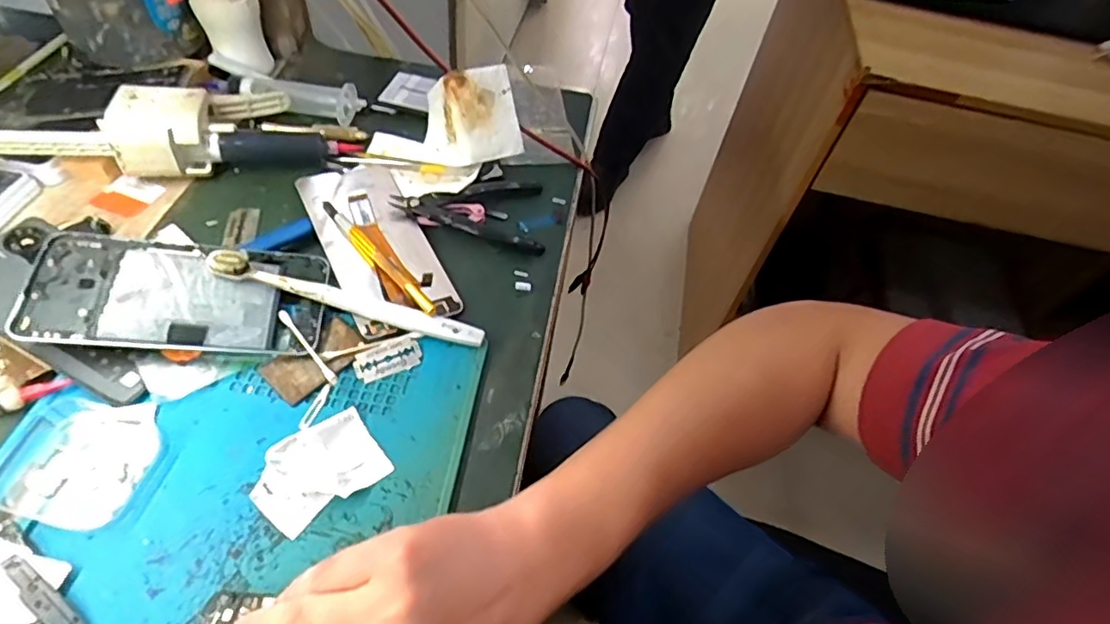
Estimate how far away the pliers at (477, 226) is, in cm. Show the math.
Opposite edges: (390, 200), (545, 246)
Actual span across the view ≈ 12.8 cm
Span in the image = sqrt((545 - 390)^2 + (246 - 200)^2) = 162 px
Focal length ≈ 580 px
Depth = focal length * actual span / span in the image = 580 * 12.8 / 162 = 45.8 cm
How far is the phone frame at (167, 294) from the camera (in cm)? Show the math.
Opposite edges: (18, 294), (324, 312)
Actual span across the view ≈ 19.8 cm
Span in the image = sqrt((324 - 18)^2 + (312 - 294)^2) = 307 px
Depth = focal length * actual span / span in the image = 580 * 19.8 / 307 = 37.4 cm
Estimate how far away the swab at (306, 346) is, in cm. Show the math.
Opposite edges: (279, 310), (336, 384)
Actual span across the view ≈ 6.0 cm
Span in the image = sqrt((336 - 279)^2 + (384 - 310)^2) = 93 px
Depth = focal length * actual span / span in the image = 580 * 6.0 / 93 = 37.4 cm
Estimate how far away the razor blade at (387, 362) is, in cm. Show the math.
Opposite edges: (354, 370), (421, 347)
Actual span across the view ≈ 4.7 cm
Span in the image = sqrt((421 - 354)^2 + (370 - 347)^2) = 71 px
Depth = focal length * actual span / span in the image = 580 * 4.7 / 71 = 38.4 cm
